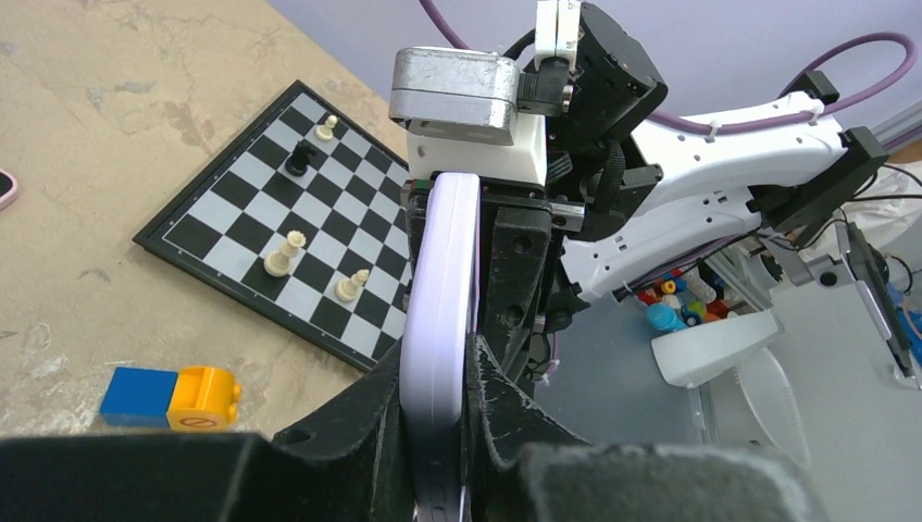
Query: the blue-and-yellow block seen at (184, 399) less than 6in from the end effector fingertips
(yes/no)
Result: No.
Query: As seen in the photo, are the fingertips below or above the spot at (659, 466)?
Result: Above.
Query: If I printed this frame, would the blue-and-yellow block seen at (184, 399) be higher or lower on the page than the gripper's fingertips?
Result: Lower.
